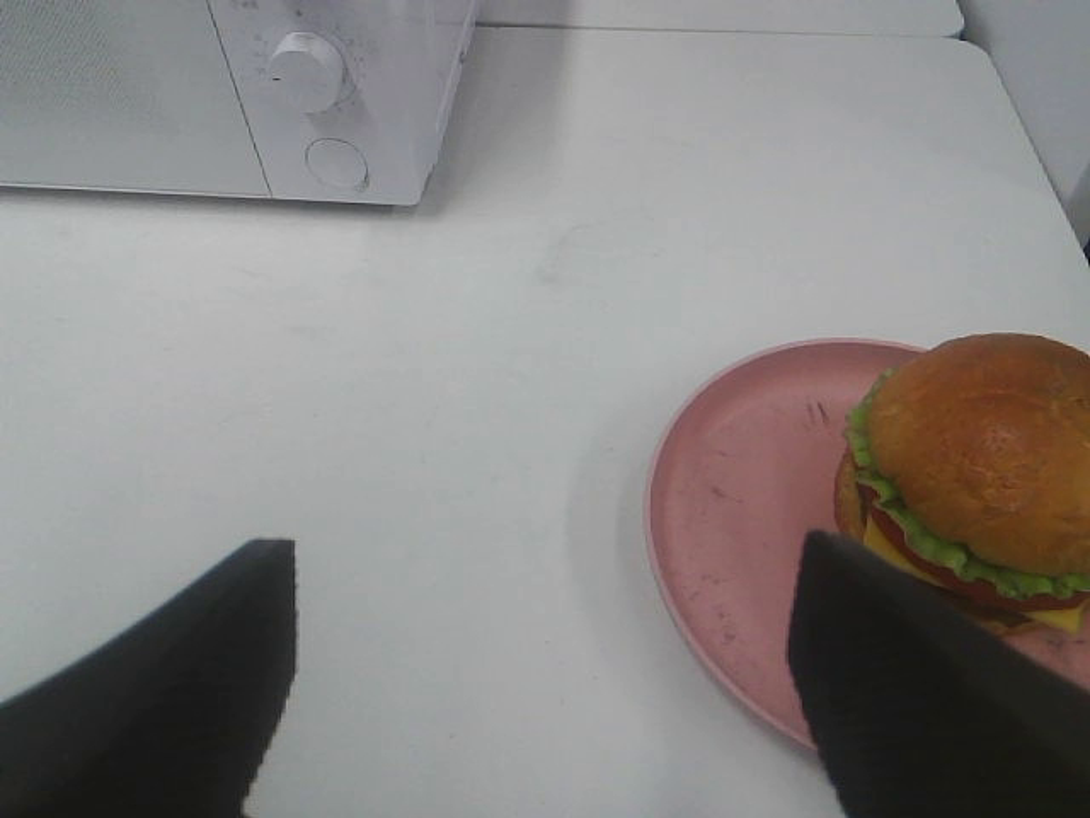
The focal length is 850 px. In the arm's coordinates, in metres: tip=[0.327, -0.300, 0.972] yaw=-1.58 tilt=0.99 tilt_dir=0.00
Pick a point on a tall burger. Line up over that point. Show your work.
Tall burger: at (971, 467)
Going straight down, the gripper lands: below the image
Error right in the image: about 0.156 m
Error up in the image: about 0.106 m
Image right, in the arm's axes = (cos(yaw), sin(yaw)) = (cos(-1.58), sin(-1.58)) = (-0.009, -1.000)
Image up, in the arm's axes = (-sin(yaw), cos(yaw)) = (1.000, -0.009)
Move = error right * image right + error up * image up = 0.156 * (-0.009, -1.000) + 0.106 * (1.000, -0.009) = (0.105, -0.157) m
Goal = tip + move = (0.327, -0.300) + (0.105, -0.157) = (0.432, -0.457) m
Length of the move = sqrt(0.105^2 + (-0.157)^2) = 0.189 m
Lined up before moving (within 0.02 m)? 0.189 >= 0.02, so no
